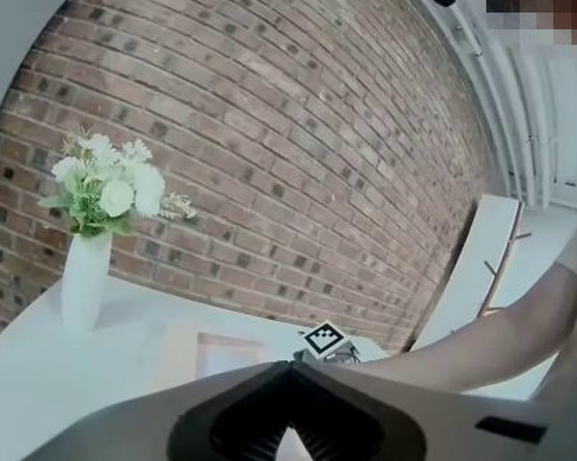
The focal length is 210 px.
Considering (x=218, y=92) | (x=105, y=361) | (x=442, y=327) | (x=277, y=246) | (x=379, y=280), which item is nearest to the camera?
(x=105, y=361)

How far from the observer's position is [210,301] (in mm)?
612

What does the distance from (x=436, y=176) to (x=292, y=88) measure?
885 millimetres

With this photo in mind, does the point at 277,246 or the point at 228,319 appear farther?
the point at 277,246

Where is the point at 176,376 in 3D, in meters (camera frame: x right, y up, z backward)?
(-0.161, -0.203, -0.235)

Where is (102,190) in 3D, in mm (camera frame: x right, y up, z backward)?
(-209, 51, -195)

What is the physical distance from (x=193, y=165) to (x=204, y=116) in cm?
13.4

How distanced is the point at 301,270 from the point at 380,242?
0.408 m

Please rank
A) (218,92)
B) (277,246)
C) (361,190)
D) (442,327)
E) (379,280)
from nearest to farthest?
(218,92) < (277,246) < (361,190) < (379,280) < (442,327)

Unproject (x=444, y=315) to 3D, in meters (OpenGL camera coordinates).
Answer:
(1.037, -0.529, -1.120)

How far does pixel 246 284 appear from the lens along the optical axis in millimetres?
656

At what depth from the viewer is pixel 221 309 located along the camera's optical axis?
24.11 inches

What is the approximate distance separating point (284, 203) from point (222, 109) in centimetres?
32.1

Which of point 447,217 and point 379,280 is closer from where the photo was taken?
point 379,280

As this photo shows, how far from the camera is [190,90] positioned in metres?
0.483

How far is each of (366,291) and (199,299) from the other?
0.727 metres

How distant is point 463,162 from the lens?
1119 millimetres

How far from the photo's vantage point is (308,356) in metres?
0.289

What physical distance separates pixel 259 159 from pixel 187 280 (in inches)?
15.98

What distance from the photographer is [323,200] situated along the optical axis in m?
0.718

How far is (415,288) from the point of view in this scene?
112.8 centimetres

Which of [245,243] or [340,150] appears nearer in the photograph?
[245,243]

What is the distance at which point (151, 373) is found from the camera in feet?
0.866
